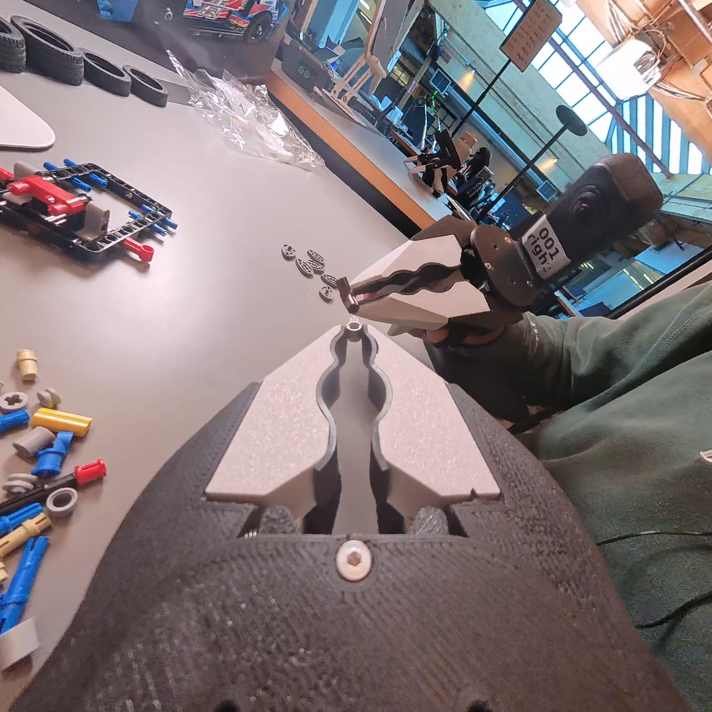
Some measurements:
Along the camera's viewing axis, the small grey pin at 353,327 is 5.7in out.
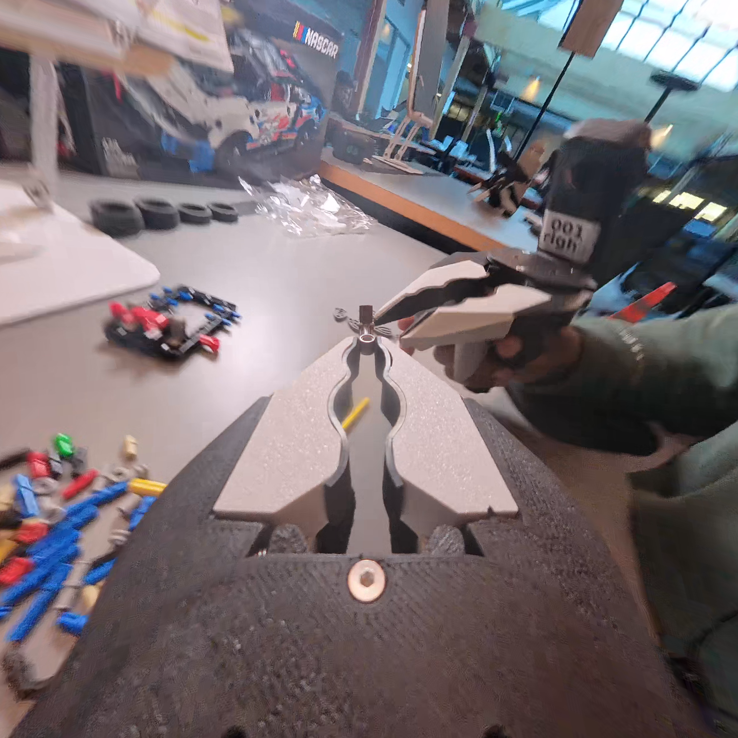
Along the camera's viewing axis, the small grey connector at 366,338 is 5.5in out.
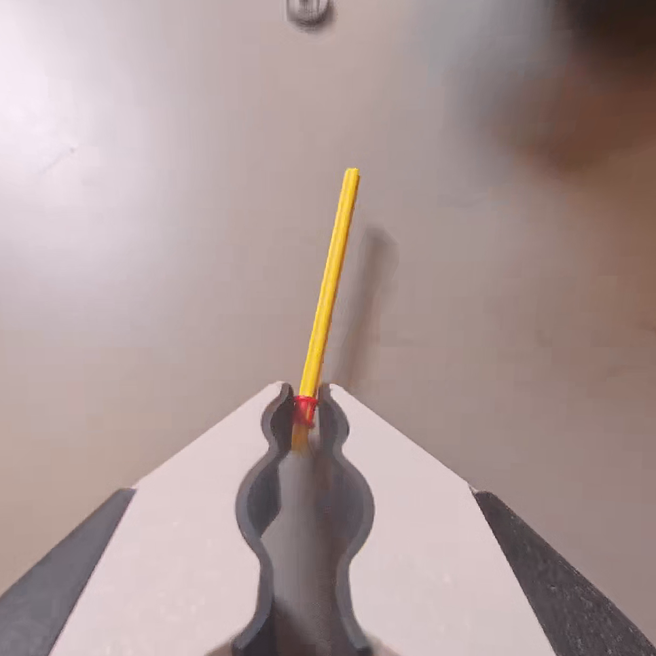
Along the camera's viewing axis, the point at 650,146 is 8.2in out.
